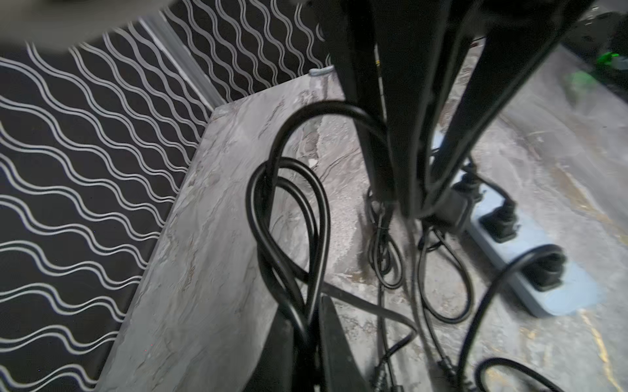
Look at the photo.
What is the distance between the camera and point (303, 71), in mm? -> 621
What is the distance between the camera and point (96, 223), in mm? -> 368
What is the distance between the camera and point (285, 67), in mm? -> 615
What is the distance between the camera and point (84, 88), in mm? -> 390
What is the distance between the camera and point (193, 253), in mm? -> 371
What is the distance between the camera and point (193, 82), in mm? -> 637
